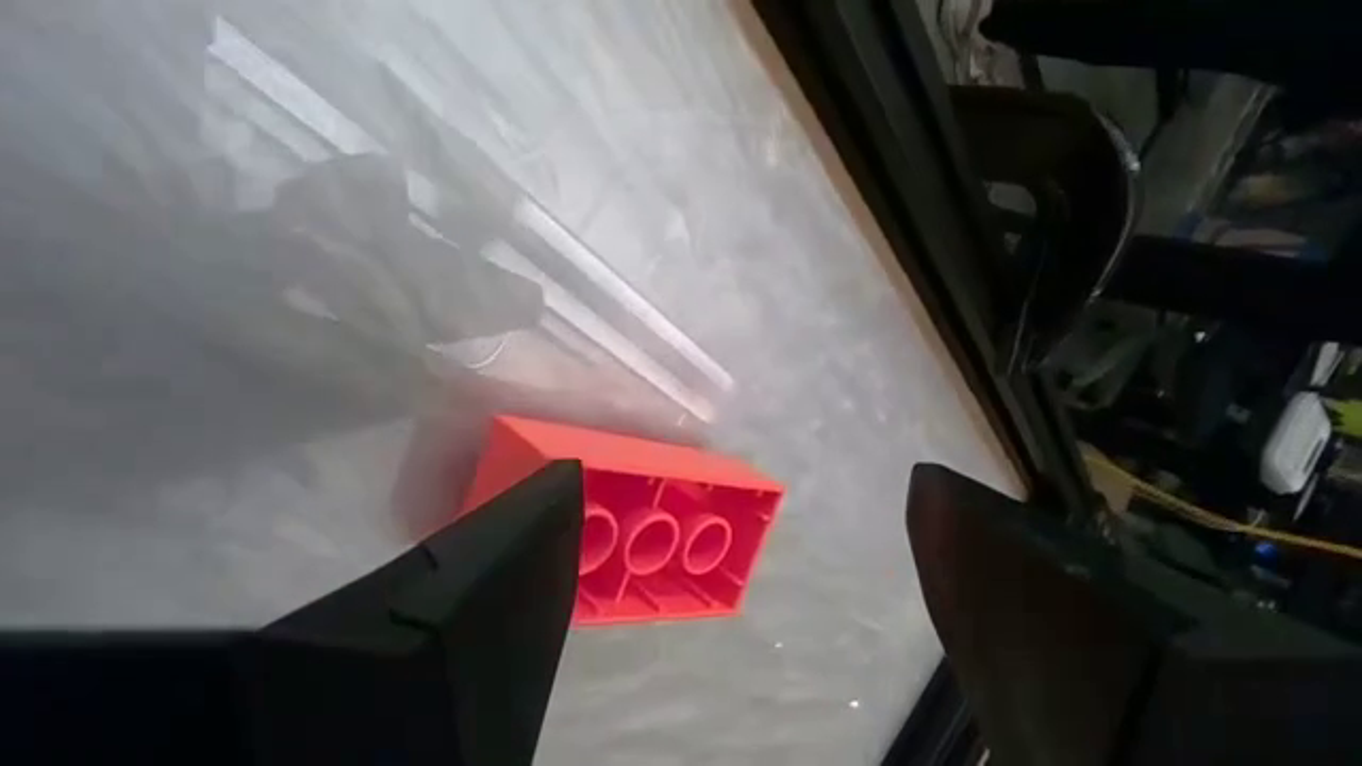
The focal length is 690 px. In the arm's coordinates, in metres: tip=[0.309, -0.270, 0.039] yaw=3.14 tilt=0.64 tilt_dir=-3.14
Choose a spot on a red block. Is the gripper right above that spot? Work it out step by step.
Red block: pixel (684, 503)
Spot straight below the gripper: (599, 409)
Error right in the picture ≈ 0.012 m
Error up in the picture ≈ -0.020 m
Picture right, in the arm's axes = (cos(yaw), sin(yaw)) = (cos(3.14), sin(3.14)) = (-1.000, 0.002)
Picture up, in the arm's axes = (-sin(yaw), cos(yaw)) = (-0.002, -1.000)
Move = error right * picture right + error up * picture up = 0.012 * (-1.000, 0.002) + (-0.020) * (-0.002, -1.000) = (-0.012, 0.020) m
Target = tip + move = (0.309, -0.270) + (-0.012, 0.020) = (0.297, -0.250) m
Distance to move = sqrt((-0.012)^2 + 0.020^2) = 0.023 m
Lined up (within 0.02 m)? 0.023 >= 0.02, so no
